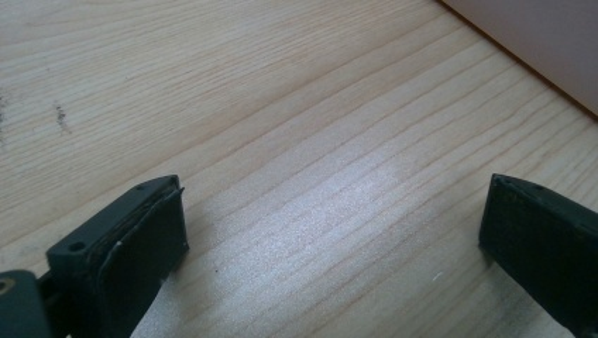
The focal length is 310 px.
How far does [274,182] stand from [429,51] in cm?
9.3

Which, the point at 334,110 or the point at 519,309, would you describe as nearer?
the point at 519,309

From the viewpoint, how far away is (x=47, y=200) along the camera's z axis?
10.6cm

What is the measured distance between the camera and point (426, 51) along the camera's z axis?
0.137m

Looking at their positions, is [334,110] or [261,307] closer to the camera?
[261,307]

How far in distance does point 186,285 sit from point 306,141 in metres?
0.064

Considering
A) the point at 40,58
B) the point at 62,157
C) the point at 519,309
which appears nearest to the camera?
the point at 519,309

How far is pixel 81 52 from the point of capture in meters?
0.137

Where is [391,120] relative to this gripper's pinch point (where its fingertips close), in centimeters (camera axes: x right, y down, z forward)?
(2.7, -2.7, 0.7)

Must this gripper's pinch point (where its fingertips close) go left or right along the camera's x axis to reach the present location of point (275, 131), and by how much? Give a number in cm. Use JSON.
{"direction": "left", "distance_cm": 1.9}

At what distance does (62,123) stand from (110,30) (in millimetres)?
53

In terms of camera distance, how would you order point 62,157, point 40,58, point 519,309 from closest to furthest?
point 519,309 → point 62,157 → point 40,58

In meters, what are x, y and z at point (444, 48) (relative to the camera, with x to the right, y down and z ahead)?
(0.066, -0.055, 0.138)

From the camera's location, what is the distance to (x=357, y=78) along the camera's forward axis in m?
0.130

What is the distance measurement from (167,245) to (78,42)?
4.81 inches

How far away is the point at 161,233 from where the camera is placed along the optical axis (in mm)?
73

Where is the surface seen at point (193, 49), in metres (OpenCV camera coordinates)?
(-0.048, -0.054, 0.138)

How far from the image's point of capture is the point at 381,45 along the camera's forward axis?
0.139 m

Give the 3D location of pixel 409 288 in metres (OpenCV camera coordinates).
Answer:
(0.034, 0.037, 0.094)

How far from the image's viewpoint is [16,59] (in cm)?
13.5

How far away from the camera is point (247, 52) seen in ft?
0.448

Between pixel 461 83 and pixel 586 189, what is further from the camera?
pixel 461 83

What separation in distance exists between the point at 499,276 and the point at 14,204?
16.3cm

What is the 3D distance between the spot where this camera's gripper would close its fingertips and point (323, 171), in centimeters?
0.7

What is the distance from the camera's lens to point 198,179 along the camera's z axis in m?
0.110

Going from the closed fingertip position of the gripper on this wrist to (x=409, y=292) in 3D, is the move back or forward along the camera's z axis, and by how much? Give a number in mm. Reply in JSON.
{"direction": "back", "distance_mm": 20}

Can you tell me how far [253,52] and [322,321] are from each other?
0.365 feet
